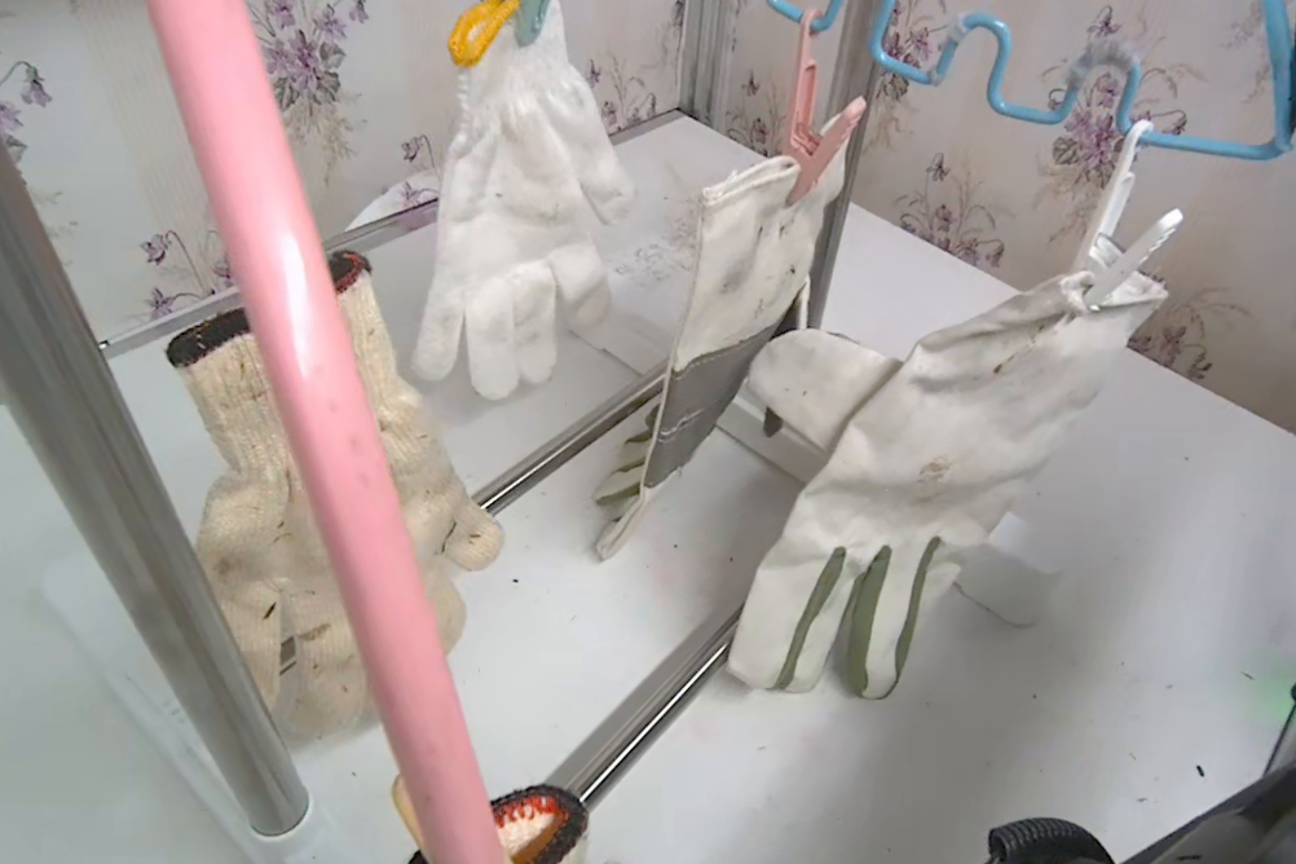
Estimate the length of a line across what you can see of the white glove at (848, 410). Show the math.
True size ~ 15.7 cm
Edges: (764, 352), (1001, 517)
Apparent size = sqrt((1001 - 764)**2 + (517 - 352)**2) = 289 px
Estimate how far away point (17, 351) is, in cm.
19.0
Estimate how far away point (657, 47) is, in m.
0.916
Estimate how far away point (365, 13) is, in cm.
68.3
